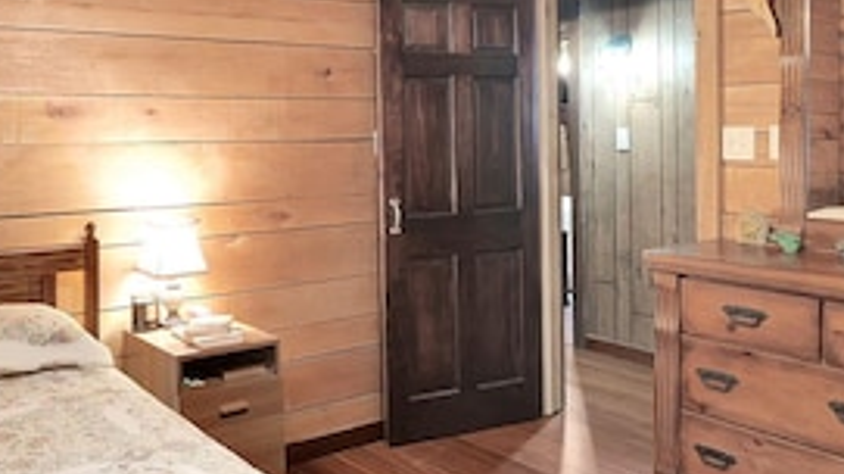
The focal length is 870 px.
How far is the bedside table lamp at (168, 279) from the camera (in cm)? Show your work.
Opposite edges: (179, 214), (161, 326)
Actual size ≈ 40.6 cm
Size in pixels = √((179 − 161)² + (326 − 214)²) = 113 px
Depth = focal length × actual size ÷ size in pixels = 870 × 40.6 ÷ 113 = 312.6 cm
